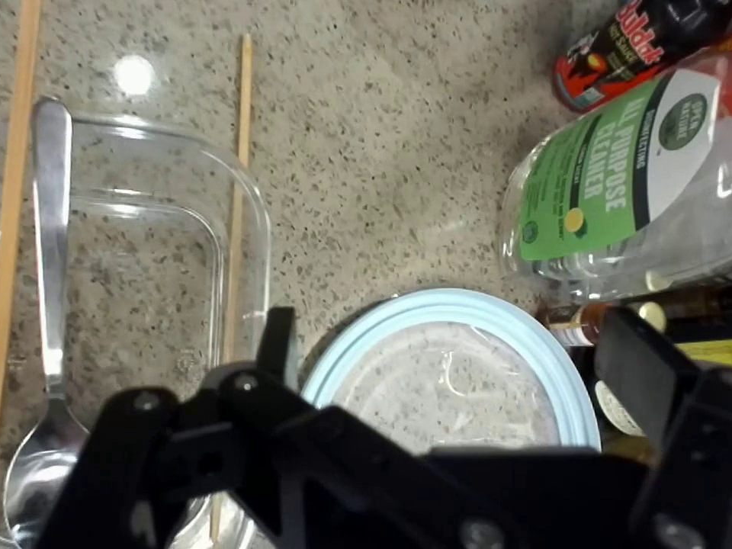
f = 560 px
Input: How much farther away does the surface at (88, 410) sit than the surface at (338, 417)? Answer in a sentence.
Output: I'd say 159 millimetres.
Input: The surface at (1, 34) and the surface at (492, 335): which of them is farther from the lens? Answer in a sentence.
Output: I'd go with the surface at (492, 335).
Input: How far into the scene is the surface at (17, 521), counting from the camera? Answer in a sentence.
Output: It's roughly 224 millimetres from the lens.
Input: How far from the camera would you say the surface at (585, 144) is? Answer in a sentence.
Output: I'd say 304 millimetres.
